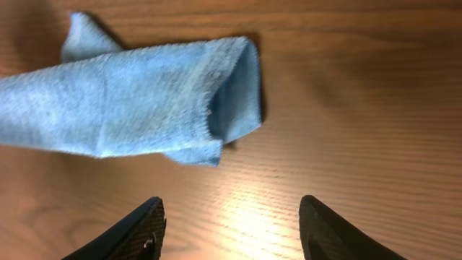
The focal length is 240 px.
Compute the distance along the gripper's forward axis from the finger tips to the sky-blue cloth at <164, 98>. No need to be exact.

13 cm ahead.

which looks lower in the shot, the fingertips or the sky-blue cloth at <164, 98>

The fingertips are lower in the shot.

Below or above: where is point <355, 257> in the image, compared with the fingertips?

Point <355, 257> appears below the fingertips in the image.

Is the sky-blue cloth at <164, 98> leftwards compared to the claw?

Yes.

